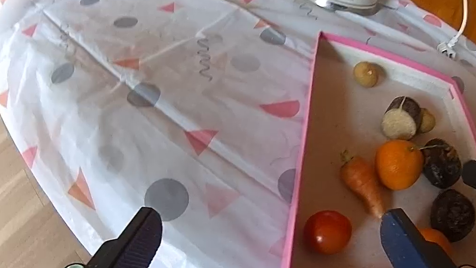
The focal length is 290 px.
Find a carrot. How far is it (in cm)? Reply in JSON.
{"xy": [358, 174], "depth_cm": 20.5}
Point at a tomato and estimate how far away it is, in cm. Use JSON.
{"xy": [326, 231], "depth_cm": 16.5}
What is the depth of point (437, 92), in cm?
33.0
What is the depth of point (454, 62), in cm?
35.5
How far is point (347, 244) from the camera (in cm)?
18.5
